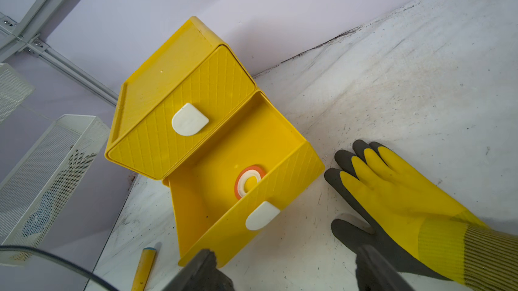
- What is the lateral distance, with direction, from the gripper tips to the glove at x=515, y=269? Round it.
- Right 18 cm.
- Figure out if the end effector must move up or down in its own image frame to point at the glove at x=515, y=269.
- Down.
- How far does the arm still need to advance before the fingertips are even with the glove at x=515, y=269? Round it.
- About 4 cm.
